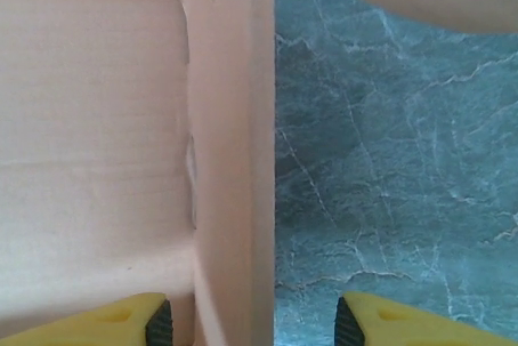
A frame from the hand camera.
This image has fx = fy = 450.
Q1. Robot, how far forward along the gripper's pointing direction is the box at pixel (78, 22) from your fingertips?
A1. 2.0 inches

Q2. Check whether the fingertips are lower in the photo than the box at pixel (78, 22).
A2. yep

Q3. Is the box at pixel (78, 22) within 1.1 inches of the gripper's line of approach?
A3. nope

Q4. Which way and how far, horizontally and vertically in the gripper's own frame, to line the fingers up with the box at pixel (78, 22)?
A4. left: 1.8 inches, then up: 2.0 inches

